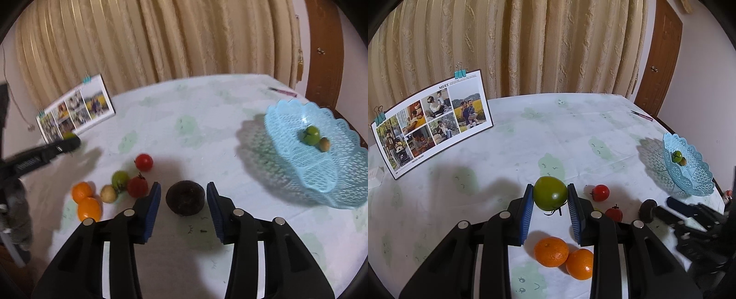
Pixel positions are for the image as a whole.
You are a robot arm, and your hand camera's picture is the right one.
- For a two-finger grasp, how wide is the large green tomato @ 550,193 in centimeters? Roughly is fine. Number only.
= 3
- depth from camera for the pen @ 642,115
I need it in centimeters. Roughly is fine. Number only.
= 47
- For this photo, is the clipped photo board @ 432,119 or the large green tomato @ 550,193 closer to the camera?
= large green tomato
